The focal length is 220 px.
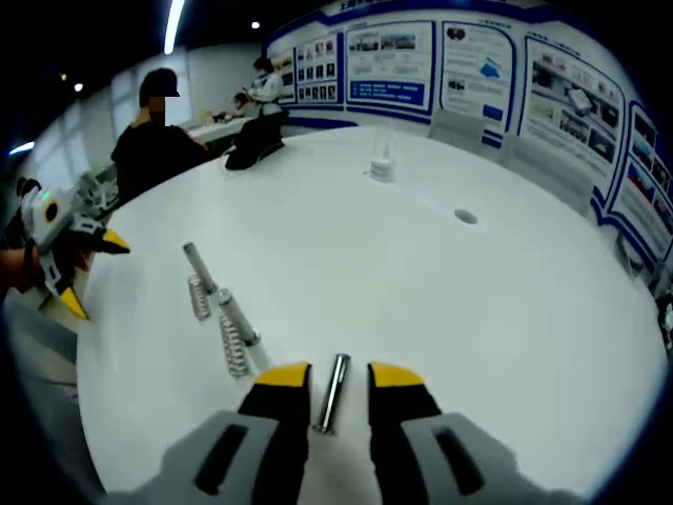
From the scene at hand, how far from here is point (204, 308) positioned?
0.176 m

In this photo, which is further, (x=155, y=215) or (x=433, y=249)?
(x=155, y=215)

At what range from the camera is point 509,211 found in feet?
1.092

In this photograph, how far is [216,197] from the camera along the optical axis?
36.1 cm

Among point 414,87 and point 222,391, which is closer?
point 222,391

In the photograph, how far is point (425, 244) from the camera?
0.250 meters

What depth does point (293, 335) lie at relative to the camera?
16.6 centimetres

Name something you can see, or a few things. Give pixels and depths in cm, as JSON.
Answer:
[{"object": "pin", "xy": [334, 391], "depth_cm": 12.6}, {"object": "bench", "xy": [474, 315], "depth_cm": 17.4}]

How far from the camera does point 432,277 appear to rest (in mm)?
211

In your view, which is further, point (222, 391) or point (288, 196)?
point (288, 196)

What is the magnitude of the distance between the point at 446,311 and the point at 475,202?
0.904 feet

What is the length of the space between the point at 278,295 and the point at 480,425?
0.667 feet

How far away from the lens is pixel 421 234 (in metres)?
0.265

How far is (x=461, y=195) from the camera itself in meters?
0.364

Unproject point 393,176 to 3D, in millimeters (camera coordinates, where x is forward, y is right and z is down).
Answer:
(411, 107, -167)

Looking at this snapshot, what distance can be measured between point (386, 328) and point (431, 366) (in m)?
0.049

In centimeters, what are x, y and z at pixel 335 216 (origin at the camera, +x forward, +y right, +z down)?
(29.5, -0.6, -5.9)

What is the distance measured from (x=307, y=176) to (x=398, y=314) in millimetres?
330
